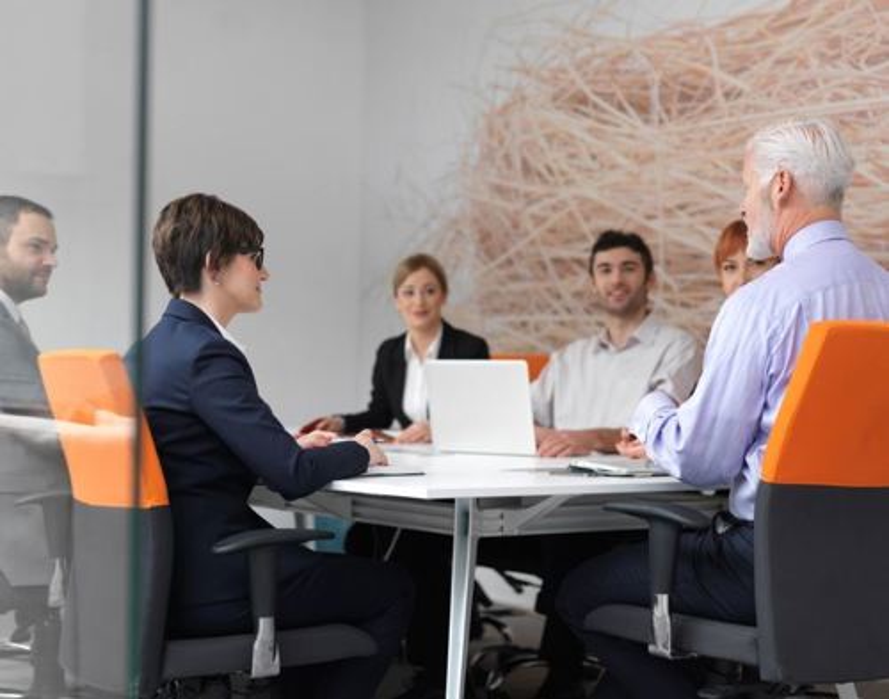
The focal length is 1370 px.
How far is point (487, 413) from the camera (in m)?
3.81
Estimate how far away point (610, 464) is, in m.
3.38
